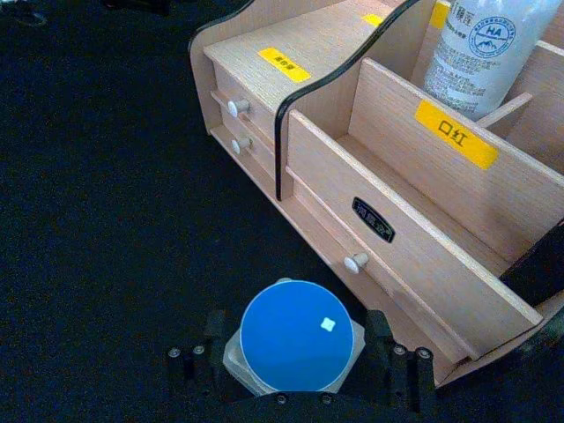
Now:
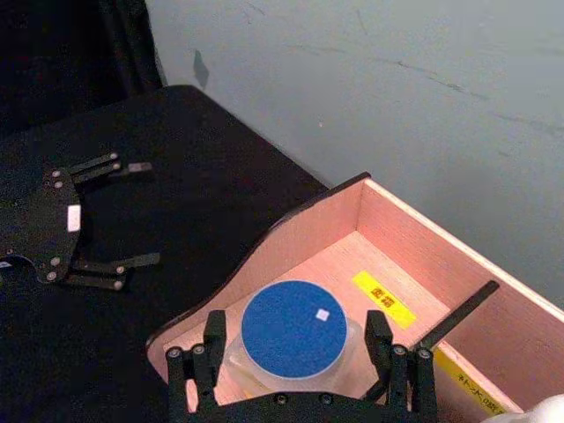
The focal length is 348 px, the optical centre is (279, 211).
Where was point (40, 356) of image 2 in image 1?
[79, 113]
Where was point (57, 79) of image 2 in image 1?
out of view
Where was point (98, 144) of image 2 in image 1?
out of view
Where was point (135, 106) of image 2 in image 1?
out of view
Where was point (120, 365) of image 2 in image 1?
[152, 117]
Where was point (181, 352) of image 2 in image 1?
on the gripper
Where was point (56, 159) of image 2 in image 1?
out of view
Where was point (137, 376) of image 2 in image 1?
[169, 124]
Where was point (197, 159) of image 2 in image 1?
out of view
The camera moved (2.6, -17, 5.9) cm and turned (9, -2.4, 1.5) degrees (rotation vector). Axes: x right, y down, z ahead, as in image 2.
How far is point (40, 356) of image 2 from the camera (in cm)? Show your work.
Match in image 1: (79, 113)
Lens distortion: small
Without the rotation = (79, 113) rotated by (-9, 2.4, -1.5) degrees = (102, 176)
Disparity in y = 176 - 356 = -180 px
Pixels from centre = 176 - 211 = -35 px
Depth = (focal length * move down - pixels from centre * move ahead) / disparity = (348 * (-17) - (-35) * 5.9) / (-180) = (-5916 - (-206.5)) / (-180) = -5709.5 / (-180) = 31.7 cm
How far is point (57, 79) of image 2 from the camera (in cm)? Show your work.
Match in image 1: out of view, so can't triangulate
Depth: about 73.8 cm
